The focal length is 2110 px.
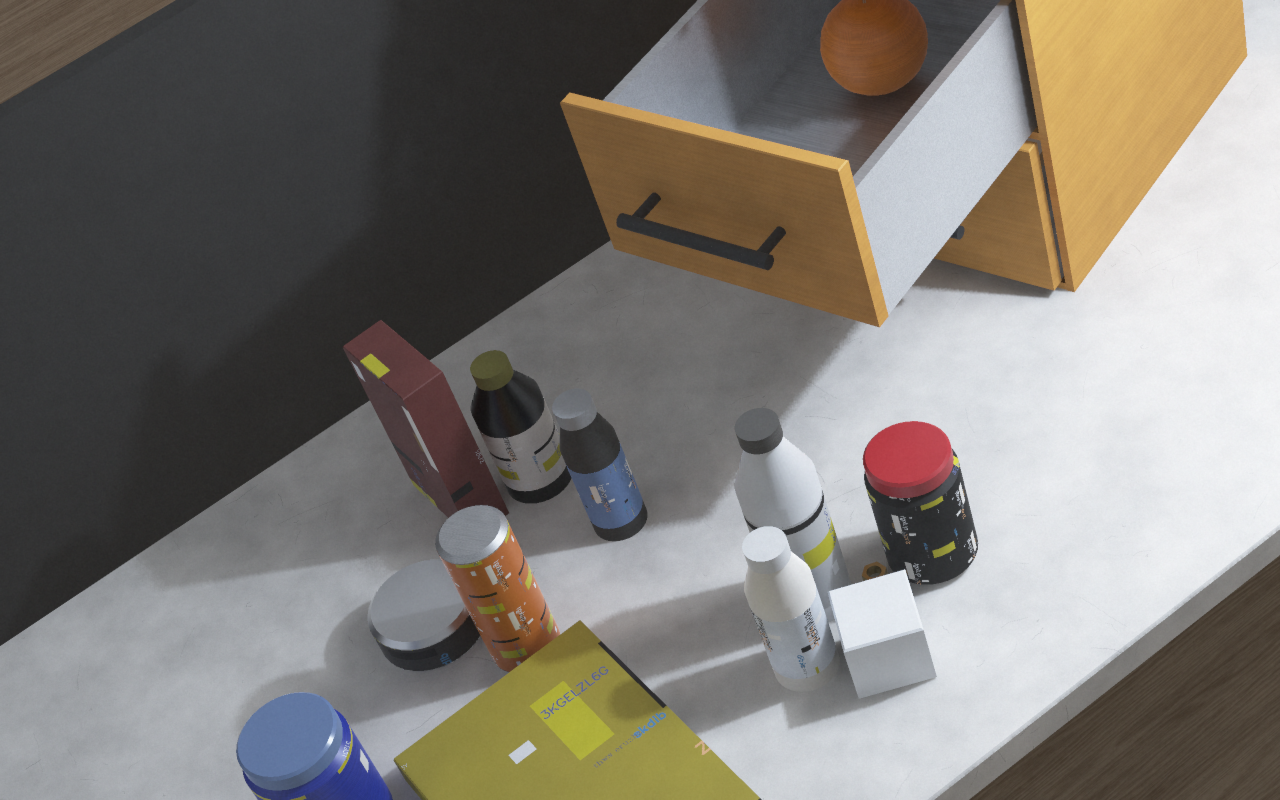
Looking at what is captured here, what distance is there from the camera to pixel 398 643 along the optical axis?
1.546m

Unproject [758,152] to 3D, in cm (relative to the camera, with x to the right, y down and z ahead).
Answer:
(7.8, -16.3, 139.5)

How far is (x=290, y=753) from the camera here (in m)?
1.399

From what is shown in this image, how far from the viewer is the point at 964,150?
4.872 feet

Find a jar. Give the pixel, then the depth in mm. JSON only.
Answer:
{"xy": [306, 753], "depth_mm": 1396}

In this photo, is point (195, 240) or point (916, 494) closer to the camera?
point (916, 494)

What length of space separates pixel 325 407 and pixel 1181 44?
81.1 centimetres

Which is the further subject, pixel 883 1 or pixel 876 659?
pixel 883 1

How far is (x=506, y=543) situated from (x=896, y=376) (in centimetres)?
36.7

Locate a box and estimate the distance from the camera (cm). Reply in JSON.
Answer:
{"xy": [422, 421], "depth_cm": 155.8}

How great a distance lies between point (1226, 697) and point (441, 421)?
120.0 cm

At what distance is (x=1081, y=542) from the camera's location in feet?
4.874

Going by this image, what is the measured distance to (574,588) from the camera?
1584mm

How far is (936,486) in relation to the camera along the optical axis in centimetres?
142.7

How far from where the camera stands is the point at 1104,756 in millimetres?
2383

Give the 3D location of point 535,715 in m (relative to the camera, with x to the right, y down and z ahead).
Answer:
(-0.073, 0.220, 1.474)

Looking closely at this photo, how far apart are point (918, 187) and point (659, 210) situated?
0.621 feet

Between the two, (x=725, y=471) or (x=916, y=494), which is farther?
(x=725, y=471)

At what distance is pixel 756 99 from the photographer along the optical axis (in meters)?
1.666
